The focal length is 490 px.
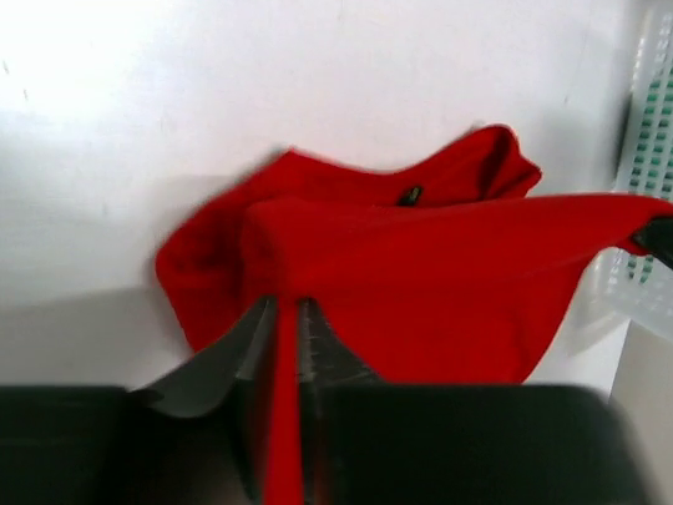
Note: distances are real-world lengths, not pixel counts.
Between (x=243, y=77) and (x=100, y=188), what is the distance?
0.218 feet

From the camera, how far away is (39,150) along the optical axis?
13.9 centimetres

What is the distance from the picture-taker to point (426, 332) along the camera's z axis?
28.5 cm

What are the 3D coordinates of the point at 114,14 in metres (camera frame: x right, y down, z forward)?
(-0.068, -0.073, 0.144)

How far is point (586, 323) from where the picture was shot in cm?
52.1

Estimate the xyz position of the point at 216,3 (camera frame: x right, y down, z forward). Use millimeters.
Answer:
(-42, -86, 166)

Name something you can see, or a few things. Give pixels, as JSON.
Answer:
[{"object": "red cloth", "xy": [414, 287]}]

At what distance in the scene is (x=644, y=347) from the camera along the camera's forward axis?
2.145 feet

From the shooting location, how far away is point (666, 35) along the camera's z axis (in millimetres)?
416

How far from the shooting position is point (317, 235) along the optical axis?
177mm

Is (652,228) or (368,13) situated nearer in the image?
(368,13)

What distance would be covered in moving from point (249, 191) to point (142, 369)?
0.080 metres

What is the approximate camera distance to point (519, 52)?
0.305m

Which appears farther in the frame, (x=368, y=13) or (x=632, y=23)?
(x=632, y=23)

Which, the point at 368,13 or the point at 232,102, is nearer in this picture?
the point at 232,102

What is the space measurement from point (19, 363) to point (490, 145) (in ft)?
0.863

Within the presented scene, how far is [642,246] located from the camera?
284 millimetres

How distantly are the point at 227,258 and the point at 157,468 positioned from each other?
0.131m
